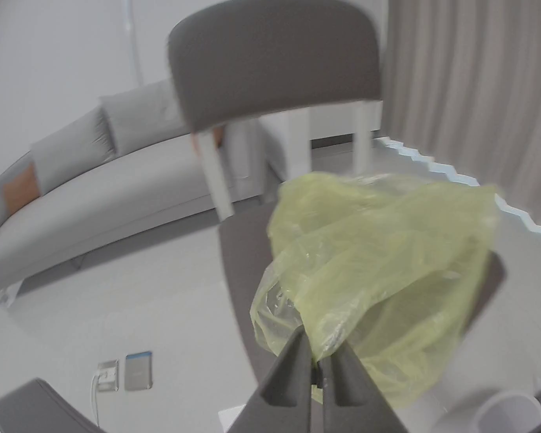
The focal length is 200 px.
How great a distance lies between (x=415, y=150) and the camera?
57.54 inches

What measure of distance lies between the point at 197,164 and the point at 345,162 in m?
1.12

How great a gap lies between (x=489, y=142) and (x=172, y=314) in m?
2.00

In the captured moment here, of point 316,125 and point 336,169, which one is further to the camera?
point 316,125

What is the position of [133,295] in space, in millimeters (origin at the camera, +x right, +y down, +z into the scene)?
(-638, 348, 827)

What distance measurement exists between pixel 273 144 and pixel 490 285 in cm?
123.2

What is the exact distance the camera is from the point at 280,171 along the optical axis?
126.7 cm

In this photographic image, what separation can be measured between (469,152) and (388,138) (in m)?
0.87

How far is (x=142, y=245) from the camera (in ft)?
3.60

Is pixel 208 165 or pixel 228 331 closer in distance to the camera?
pixel 208 165

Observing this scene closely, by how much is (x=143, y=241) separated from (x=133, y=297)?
400mm

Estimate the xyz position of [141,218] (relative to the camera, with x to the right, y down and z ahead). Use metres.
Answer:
(-0.643, 0.009, 0.947)

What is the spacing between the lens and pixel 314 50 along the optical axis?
274 millimetres

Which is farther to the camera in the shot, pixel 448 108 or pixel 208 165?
pixel 448 108

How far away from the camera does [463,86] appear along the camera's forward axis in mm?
837

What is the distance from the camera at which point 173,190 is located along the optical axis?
90.4 centimetres

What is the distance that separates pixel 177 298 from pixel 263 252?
0.68 metres

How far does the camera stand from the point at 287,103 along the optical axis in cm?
31.4

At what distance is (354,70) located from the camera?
11.98 inches

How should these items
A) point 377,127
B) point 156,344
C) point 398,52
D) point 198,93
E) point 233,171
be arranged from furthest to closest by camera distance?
point 377,127
point 398,52
point 233,171
point 156,344
point 198,93

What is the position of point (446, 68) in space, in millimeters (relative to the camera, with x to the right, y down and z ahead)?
(1186, -1094, 894)

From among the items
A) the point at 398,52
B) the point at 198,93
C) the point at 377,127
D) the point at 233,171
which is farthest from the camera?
the point at 377,127

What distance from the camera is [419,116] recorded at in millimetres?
1287
